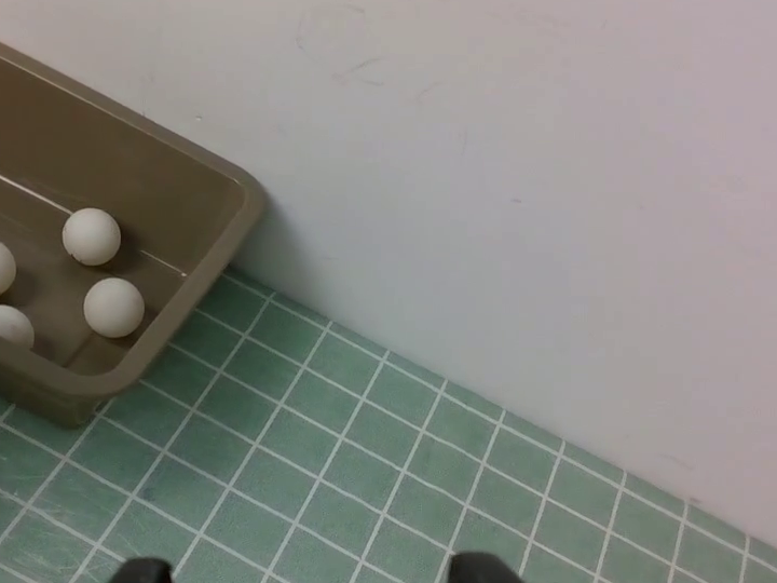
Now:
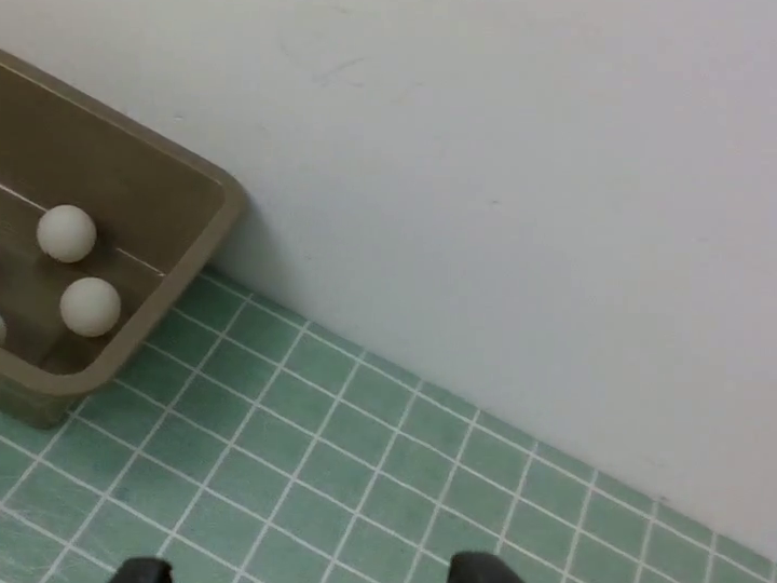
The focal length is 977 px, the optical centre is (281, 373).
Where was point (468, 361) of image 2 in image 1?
[495, 360]
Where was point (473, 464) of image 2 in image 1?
[500, 465]
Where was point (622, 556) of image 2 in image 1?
[653, 558]
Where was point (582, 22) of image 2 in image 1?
[611, 16]
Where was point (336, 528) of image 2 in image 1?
[363, 529]
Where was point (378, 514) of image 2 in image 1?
[405, 515]
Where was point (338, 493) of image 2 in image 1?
[364, 494]
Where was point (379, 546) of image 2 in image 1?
[407, 548]
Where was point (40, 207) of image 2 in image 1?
[65, 210]
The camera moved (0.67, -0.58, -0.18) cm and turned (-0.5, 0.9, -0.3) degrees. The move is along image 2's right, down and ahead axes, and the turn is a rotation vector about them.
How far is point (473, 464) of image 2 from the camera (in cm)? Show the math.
Same point in image 1: (500, 465)
Lens distortion: small
Corrected for the turn = (500, 465) rotated by (0.5, -0.9, 0.3) degrees = (483, 457)
Disparity in x = 483 - 473 = 10 px
Pixels from centre = 483 - 281 = 202 px
Depth = (focal length * move right - pixels from centre * move ahead) / disparity = (977 * 0.67 - 202 * (-0.18)) / 10 = (654.59 - (-36.36)) / 10 = 690.95 / 10 = 69.1 cm
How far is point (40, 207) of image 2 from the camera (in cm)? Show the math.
Same point in image 1: (65, 210)
Lens distortion: small
Corrected for the turn = (65, 210) rotated by (0.5, -0.9, 0.3) degrees = (49, 199)
Disparity in x = 49 - 40 = 9 px, too small to triangulate
Estimated depth ~ 72.2 cm
